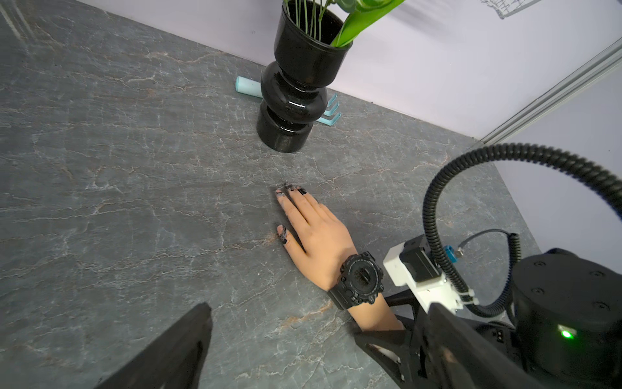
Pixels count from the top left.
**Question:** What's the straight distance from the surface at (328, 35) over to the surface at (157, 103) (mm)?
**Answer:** Approximately 271 mm

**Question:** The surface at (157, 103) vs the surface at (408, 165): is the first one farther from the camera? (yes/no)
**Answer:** No

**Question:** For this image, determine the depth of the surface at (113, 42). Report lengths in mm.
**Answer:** Approximately 356 mm

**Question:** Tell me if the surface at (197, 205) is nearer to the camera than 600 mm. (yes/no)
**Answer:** Yes

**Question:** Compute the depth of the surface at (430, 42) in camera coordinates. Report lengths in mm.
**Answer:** Approximately 487 mm

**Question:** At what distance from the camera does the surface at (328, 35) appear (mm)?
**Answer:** Approximately 270 mm

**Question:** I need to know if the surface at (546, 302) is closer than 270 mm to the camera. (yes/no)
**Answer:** Yes

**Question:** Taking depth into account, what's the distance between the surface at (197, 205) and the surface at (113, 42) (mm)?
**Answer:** Approximately 308 mm

